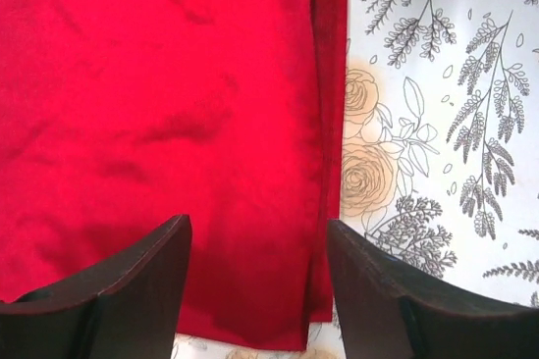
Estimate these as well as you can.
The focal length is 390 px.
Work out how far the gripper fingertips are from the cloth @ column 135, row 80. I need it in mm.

102

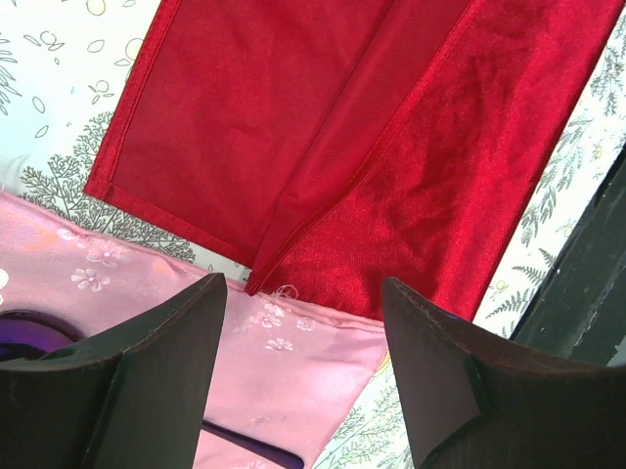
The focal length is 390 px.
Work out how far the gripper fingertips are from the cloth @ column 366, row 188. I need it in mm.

109

